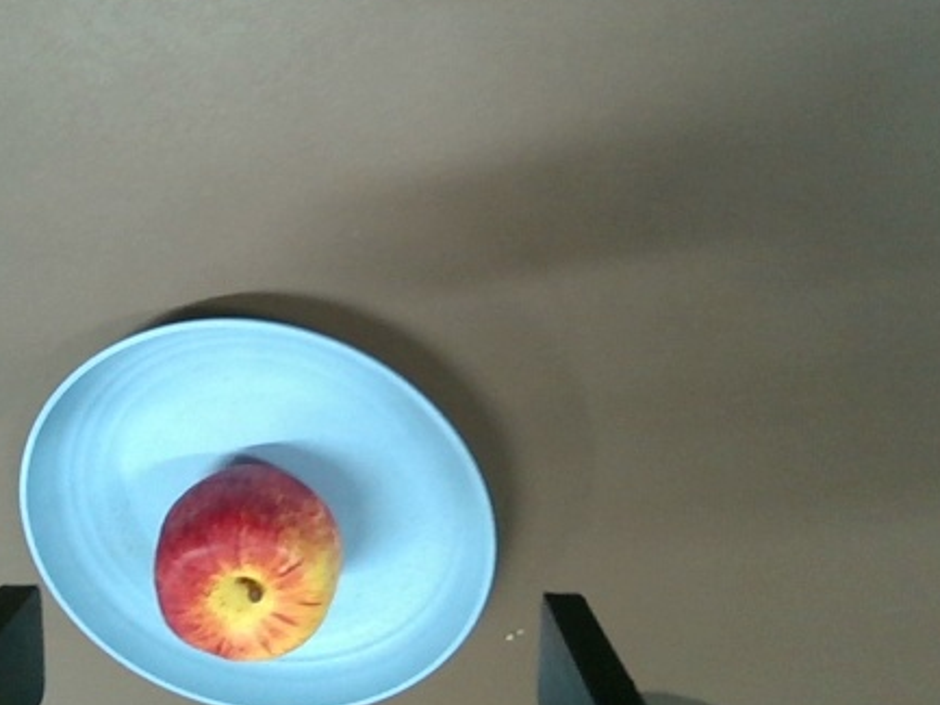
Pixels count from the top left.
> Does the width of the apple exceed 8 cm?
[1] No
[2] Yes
[1] No
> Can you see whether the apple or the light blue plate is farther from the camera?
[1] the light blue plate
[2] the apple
[1] the light blue plate
